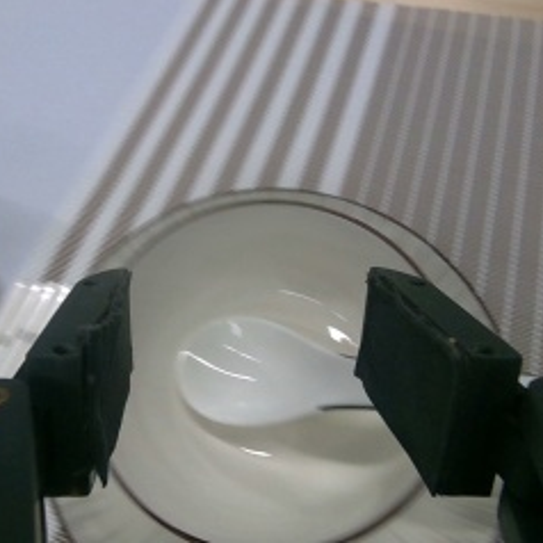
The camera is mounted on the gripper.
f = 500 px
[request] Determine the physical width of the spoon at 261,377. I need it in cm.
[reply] roughly 4.0 cm
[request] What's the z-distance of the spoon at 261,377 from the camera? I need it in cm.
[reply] roughly 18.8 cm
